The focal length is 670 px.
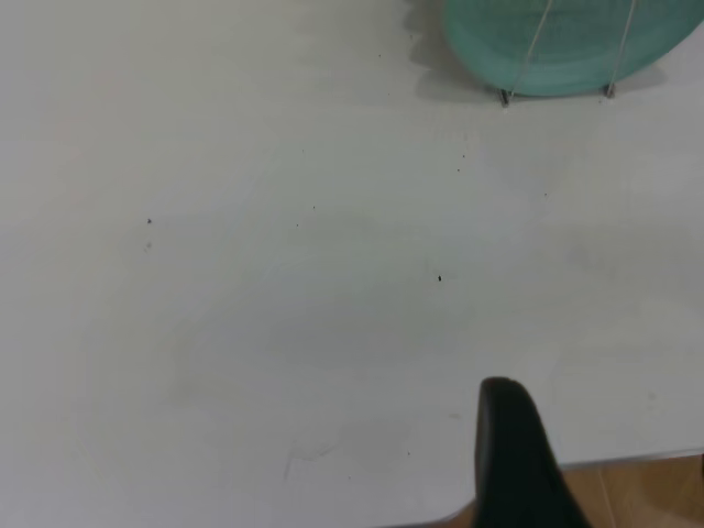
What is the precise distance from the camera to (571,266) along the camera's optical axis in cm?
47.7

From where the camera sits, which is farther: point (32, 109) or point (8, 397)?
point (32, 109)

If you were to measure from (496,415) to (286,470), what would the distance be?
32.3 cm

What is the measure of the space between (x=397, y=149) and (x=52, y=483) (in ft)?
1.102

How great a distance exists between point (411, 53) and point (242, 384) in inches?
12.99

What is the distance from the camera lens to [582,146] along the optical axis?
53.4 centimetres

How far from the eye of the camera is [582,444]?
419mm

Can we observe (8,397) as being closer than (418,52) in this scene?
Yes

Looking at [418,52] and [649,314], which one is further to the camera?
[418,52]

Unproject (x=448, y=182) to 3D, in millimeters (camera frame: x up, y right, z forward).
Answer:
(69, 68, 518)

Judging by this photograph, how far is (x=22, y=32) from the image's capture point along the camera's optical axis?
61.7cm

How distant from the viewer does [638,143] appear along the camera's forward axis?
536 mm

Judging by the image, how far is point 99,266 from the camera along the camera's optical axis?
48.6 cm

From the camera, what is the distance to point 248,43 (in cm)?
60.4

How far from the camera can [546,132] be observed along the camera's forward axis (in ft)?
1.776

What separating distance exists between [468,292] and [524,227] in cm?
7.0

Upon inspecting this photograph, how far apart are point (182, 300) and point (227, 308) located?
0.032m

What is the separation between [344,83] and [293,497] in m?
0.342

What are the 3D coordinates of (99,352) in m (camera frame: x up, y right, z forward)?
(-0.054, -0.173, 0.451)

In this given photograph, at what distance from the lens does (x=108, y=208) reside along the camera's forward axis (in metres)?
0.512

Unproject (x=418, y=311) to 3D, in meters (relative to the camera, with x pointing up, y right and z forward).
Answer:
(-0.027, 0.041, 0.462)
